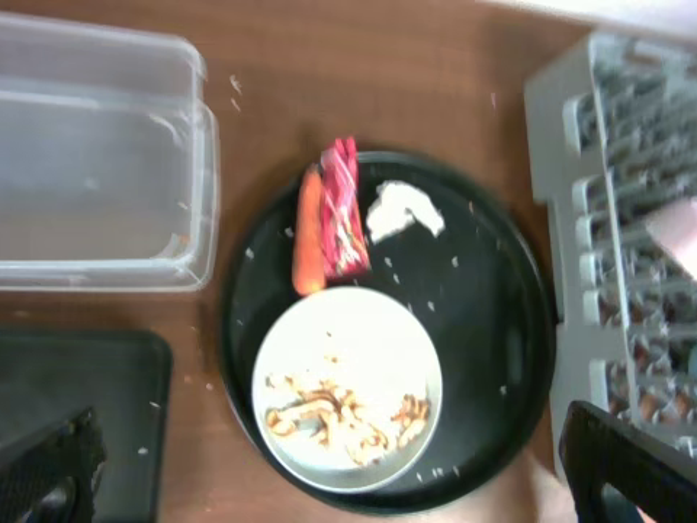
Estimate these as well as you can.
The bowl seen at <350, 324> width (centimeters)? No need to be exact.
Approximately 19 cm
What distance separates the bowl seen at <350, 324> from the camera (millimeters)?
Approximately 465 mm
